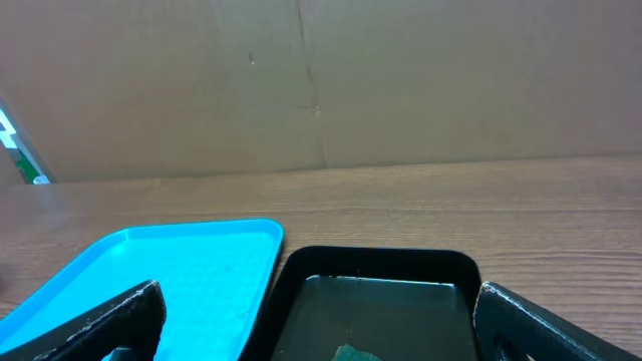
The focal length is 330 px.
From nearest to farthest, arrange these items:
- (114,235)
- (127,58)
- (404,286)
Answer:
1. (404,286)
2. (114,235)
3. (127,58)

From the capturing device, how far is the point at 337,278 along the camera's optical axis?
36.2 centimetres

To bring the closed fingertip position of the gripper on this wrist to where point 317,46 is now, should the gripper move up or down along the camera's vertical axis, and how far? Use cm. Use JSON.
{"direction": "up", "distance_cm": 26.2}

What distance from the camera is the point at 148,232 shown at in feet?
1.669

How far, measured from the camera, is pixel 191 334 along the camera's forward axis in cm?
32.3

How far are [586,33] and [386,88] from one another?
29.2cm

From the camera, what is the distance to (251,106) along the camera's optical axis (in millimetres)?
633

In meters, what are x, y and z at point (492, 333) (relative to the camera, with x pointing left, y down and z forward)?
(-0.046, 0.041, 0.086)

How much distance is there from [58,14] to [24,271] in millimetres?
490

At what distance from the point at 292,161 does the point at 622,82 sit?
1.819ft

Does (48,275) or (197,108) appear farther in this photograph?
(197,108)

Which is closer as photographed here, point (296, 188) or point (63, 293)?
point (63, 293)

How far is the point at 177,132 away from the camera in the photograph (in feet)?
2.291

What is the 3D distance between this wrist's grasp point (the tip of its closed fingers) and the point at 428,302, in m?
0.258

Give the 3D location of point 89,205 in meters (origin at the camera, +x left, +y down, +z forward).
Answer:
(0.479, 0.054, 0.677)

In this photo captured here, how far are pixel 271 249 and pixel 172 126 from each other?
0.417 meters

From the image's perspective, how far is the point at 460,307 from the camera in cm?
30.3

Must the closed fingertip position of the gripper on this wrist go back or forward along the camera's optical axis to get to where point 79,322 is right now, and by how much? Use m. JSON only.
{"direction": "back", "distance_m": 0.028}

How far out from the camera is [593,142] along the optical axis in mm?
531

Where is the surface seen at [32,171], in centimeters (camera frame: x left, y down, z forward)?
(80.1, -2.0, 90.3)

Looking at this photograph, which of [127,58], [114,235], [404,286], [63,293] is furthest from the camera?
[127,58]

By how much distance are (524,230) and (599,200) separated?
12.8 centimetres

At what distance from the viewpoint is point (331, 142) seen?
0.633 meters

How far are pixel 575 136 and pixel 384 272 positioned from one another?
0.436m

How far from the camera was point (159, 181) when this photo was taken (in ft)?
2.436

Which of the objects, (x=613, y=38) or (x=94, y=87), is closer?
(x=613, y=38)

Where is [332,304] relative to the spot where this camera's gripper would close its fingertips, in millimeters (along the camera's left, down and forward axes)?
(-15, 92, 235)
